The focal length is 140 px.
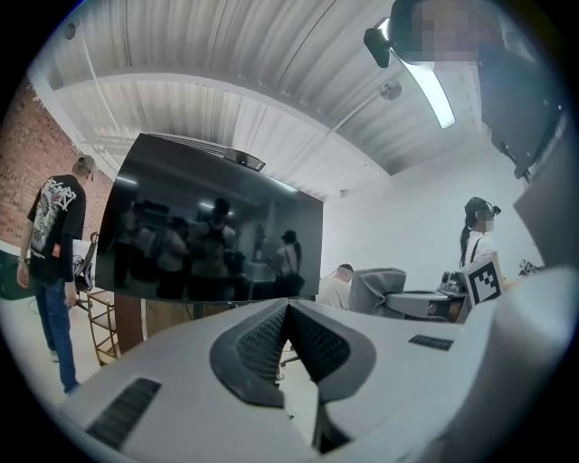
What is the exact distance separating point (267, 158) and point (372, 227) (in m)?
2.76

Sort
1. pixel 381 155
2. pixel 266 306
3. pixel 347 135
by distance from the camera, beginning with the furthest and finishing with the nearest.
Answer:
1. pixel 381 155
2. pixel 347 135
3. pixel 266 306

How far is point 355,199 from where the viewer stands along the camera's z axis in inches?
124.66

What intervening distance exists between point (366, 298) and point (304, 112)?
85.35 inches

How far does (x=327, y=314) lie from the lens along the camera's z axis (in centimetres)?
8.0

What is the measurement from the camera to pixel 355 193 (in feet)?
10.53

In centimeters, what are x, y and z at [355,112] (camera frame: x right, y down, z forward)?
(95.8, -172.4, 151.5)

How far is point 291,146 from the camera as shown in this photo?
96.43 inches

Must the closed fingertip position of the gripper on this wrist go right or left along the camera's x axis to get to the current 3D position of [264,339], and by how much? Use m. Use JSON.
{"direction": "left", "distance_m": 0.024}

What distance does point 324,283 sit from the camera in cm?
157.0

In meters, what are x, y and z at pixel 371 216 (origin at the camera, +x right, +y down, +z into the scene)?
(1.786, -0.291, 2.715)

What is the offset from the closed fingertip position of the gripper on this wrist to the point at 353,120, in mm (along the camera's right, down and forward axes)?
(970, -1738, 1543)

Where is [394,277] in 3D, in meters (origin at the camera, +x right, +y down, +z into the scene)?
(0.181, 0.082, 0.193)

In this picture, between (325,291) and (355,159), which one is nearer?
(325,291)

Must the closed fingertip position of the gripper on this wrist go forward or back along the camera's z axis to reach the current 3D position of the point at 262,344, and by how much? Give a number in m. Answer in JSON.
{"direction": "back", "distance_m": 0.039}

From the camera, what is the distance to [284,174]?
3379 mm

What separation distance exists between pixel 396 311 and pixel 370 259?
2864 millimetres

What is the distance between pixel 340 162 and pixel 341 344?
3.19 m

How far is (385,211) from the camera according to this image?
2.42 m

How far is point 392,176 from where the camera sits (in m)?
2.35

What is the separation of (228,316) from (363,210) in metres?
3.38

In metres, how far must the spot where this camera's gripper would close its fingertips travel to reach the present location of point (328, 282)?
1.65

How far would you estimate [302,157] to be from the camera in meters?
2.70

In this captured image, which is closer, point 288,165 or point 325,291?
point 325,291

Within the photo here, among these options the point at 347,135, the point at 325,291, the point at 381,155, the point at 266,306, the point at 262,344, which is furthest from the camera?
the point at 381,155

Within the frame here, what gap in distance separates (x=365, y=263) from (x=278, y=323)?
3.09 meters

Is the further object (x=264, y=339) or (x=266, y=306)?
(x=266, y=306)
